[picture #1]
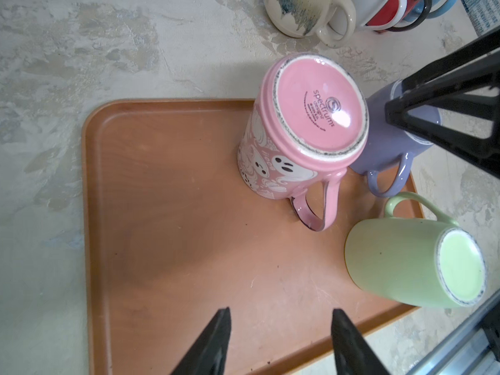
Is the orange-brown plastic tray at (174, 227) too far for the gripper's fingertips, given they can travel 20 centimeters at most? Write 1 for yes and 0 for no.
0
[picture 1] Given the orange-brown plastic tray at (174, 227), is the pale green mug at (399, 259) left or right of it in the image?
right
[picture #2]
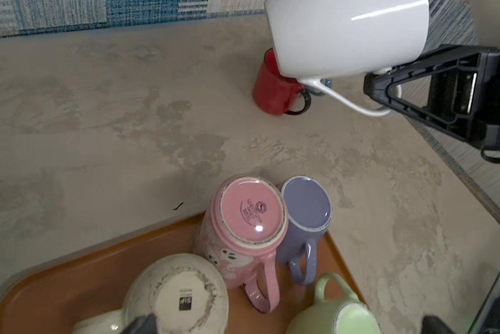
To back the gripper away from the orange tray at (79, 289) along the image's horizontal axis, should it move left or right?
right
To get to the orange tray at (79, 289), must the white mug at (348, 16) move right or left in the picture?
left
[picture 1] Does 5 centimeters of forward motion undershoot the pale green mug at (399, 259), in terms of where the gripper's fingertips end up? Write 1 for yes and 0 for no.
1
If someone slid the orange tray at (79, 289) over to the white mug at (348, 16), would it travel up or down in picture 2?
up
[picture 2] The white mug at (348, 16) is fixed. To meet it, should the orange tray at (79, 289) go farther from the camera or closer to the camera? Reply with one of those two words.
closer
